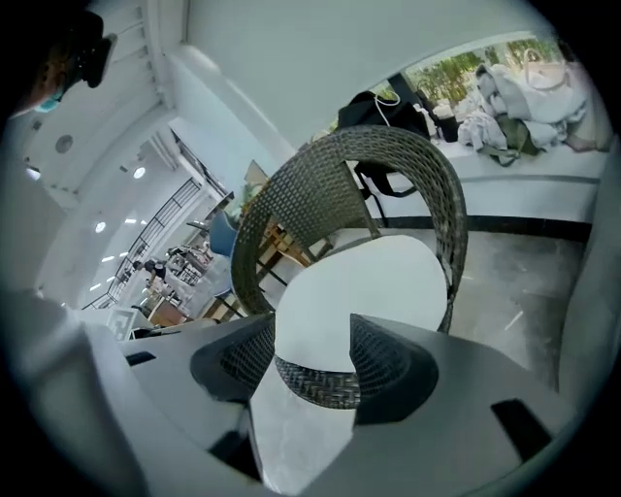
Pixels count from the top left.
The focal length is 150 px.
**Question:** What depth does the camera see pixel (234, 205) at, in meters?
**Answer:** 1.024 m.

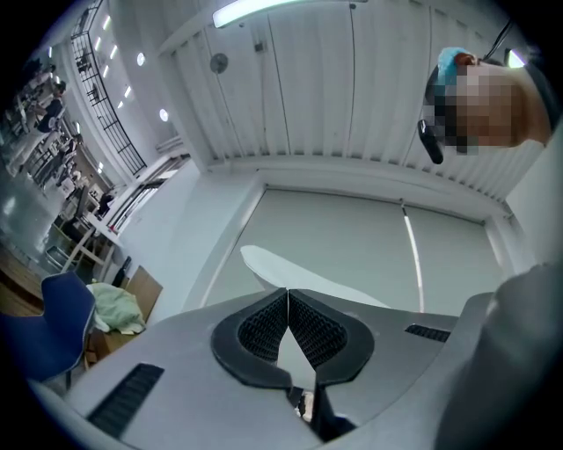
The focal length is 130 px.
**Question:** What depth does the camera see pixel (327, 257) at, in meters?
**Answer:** 1.026 m.

